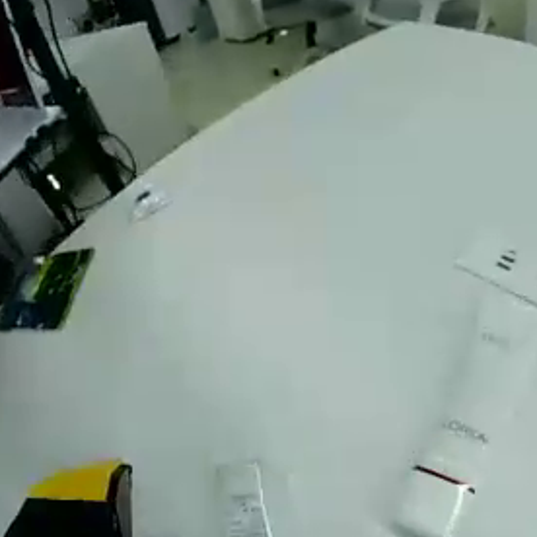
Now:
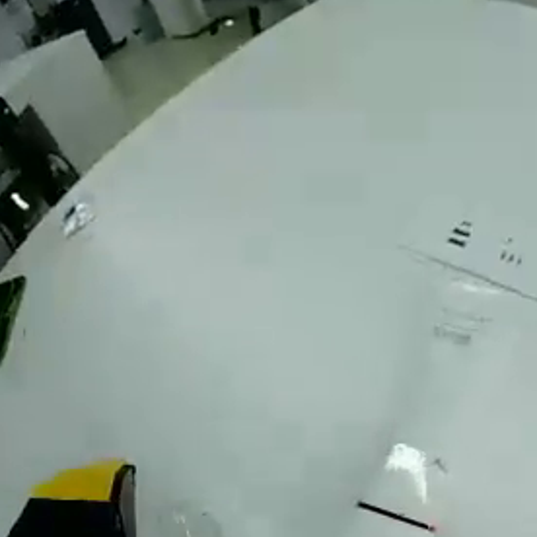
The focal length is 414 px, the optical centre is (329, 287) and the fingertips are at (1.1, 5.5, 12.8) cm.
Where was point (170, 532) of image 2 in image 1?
[245, 480]
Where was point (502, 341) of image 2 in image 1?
[536, 352]
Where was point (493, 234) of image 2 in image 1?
[534, 262]
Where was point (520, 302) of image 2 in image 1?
out of view
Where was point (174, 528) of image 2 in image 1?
[249, 477]
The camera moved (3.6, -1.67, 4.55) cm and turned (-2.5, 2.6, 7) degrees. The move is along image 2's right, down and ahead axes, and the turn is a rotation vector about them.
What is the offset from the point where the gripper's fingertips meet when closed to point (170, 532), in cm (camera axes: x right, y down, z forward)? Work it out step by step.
Match in image 1: (245, 480)
Lens distortion: too large to triangulate
Estimated depth: about 17.7 cm
Right of the camera: about -8.3 cm
Down from the camera: about 12.8 cm
From the fingertips = (right, down, depth) - fingertips = (-8.3, 12.8, 17.7) - (1.1, 5.5, 12.8) = (-9.4, 7.3, 4.9) cm
Between the fingers? no
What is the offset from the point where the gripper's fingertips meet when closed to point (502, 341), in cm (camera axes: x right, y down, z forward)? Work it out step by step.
Match in image 1: (536, 352)
Lens distortion: significant, but it mostly cancels in the depth
Corrected for the turn = (536, 352) rotated by (2.5, -2.6, -7) degrees = (517, 309)
Parallax in y = 309 - 341 = -32 px
Pixels from centre = 309 - 287 = 22 px
Depth = (focal length * move down - pixels from centre * move ahead) / parallax = (414 * (-1.67) - 22 * 4.55) / (-32) = (-691.38 - 100.1) / (-32) = -791.48 / (-32) = 24.7 cm
Right of the camera: about 11.1 cm
Down from the camera: about 3.5 cm
From the fingertips = (right, down, depth) - fingertips = (11.1, 3.5, 24.7) - (1.1, 5.5, 12.8) = (10.0, -2.0, 11.9) cm
Between the fingers? no
